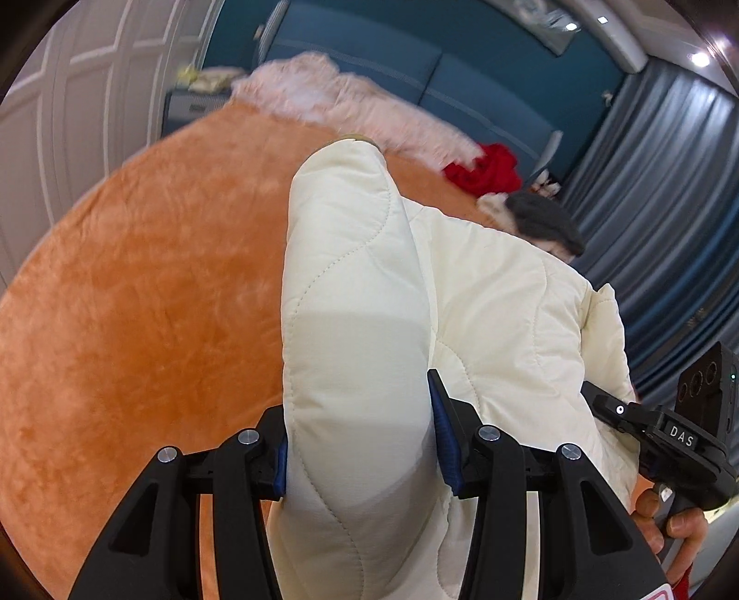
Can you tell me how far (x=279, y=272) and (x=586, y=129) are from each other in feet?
7.833

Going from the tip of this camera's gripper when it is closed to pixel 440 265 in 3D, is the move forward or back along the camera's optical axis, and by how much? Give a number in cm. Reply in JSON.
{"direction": "forward", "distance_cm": 2.5}

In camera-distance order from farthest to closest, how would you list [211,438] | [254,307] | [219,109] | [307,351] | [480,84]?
1. [480,84]
2. [219,109]
3. [254,307]
4. [211,438]
5. [307,351]

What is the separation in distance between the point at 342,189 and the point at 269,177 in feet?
1.790

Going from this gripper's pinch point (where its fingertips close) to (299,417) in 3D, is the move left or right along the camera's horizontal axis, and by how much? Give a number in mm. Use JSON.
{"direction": "left", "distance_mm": 22}

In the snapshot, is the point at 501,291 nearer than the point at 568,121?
Yes

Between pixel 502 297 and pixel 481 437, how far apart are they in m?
0.094

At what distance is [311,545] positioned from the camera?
66mm

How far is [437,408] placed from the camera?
89mm

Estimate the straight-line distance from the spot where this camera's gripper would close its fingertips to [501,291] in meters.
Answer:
0.087

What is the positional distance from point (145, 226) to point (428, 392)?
47.3 cm

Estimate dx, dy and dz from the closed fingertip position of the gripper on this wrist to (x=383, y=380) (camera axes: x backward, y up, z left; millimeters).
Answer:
(43, 13, -4)

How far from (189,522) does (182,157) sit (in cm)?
71.8

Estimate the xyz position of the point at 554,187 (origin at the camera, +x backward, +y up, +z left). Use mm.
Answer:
(-1669, 917, -1367)

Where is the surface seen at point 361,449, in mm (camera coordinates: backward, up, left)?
(-77, -40, 3)

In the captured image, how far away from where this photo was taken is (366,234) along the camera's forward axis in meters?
0.112

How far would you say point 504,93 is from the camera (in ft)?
3.955

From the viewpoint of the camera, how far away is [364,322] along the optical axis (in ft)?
0.308

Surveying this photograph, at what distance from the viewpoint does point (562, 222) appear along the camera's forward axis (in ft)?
3.075

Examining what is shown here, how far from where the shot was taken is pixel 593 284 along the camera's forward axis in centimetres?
139.5

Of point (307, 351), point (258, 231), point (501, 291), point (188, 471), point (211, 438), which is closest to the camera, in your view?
point (188, 471)

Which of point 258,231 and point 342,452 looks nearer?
point 342,452

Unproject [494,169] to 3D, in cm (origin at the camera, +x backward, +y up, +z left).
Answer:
(-113.2, 65.6, -57.7)

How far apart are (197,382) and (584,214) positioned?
2.214 m

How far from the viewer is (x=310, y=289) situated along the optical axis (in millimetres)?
99

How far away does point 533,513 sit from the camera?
77 mm

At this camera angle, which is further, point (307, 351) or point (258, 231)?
point (258, 231)
